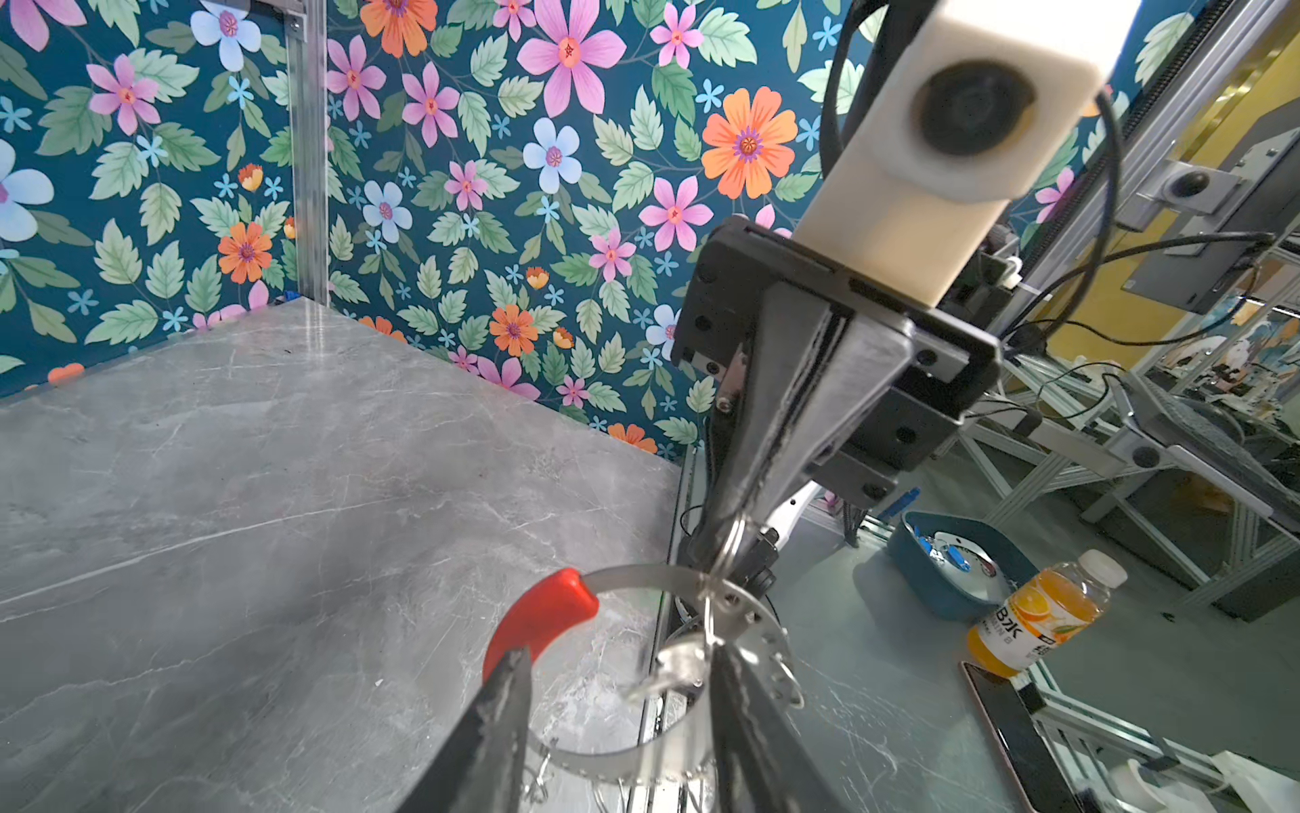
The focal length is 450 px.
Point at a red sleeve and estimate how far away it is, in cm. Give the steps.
Position in the image: (540, 618)
Endpoints: (513, 603), (547, 647)
Apparent span = √((547 − 513)² + (647 − 603)²) = 56 px
True span ≈ 1.5 cm
Depth = focal length × true span ÷ apparent span = 450 × 1.5 ÷ 56 = 12.1 cm
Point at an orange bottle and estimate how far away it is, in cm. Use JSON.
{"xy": [1041, 612], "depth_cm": 56.7}
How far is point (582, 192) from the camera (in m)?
0.666
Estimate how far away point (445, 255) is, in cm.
75.4
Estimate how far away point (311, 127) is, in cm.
68.7
